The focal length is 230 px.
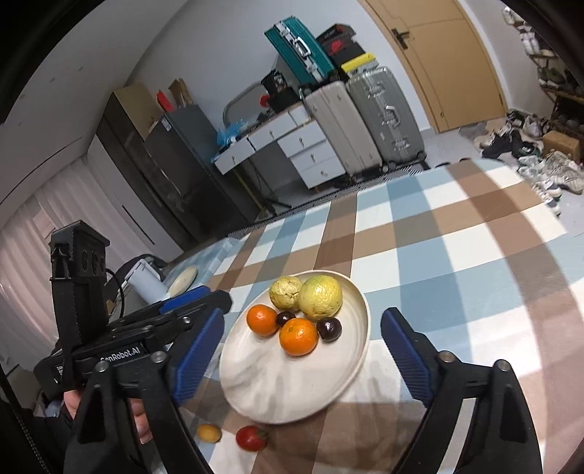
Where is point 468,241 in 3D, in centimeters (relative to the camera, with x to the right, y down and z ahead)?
(20.0, -1.3, 21.7)

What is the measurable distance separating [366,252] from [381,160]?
146.0 cm

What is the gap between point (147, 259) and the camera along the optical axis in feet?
5.333

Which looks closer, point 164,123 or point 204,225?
point 164,123

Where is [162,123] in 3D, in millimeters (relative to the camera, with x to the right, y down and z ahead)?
(-1321, -1217, 1546)

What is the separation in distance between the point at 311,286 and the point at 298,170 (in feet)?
5.402

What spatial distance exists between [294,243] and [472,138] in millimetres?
1825

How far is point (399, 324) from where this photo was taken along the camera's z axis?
9.5 centimetres

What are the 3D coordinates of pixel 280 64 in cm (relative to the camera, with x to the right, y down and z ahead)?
(-20.4, -169.9, 148.6)

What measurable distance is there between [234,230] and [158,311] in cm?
219.4

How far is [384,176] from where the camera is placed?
1.493m

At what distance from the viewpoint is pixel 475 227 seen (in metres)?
0.223

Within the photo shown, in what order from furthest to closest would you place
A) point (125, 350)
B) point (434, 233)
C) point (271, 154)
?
point (271, 154)
point (434, 233)
point (125, 350)

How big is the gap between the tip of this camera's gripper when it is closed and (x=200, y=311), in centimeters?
7.6

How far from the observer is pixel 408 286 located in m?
0.230

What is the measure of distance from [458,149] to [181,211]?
2.854 metres

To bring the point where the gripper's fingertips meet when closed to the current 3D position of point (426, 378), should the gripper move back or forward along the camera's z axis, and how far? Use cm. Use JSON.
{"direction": "back", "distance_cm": 6.5}

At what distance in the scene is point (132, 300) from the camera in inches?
40.86

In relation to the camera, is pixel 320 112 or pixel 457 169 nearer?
pixel 457 169

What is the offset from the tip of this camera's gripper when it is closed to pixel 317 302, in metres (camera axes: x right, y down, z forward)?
(0.014, 0.016, 0.104)

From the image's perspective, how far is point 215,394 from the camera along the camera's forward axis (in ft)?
0.816

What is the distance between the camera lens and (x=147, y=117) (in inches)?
69.91

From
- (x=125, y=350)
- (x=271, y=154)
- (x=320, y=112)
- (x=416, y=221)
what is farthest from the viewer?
(x=271, y=154)

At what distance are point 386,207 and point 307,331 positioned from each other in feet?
0.849

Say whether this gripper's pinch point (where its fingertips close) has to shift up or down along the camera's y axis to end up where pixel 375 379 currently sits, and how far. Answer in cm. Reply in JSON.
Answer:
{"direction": "down", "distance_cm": 7.9}

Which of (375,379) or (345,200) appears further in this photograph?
(345,200)

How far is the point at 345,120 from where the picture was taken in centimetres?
135.8
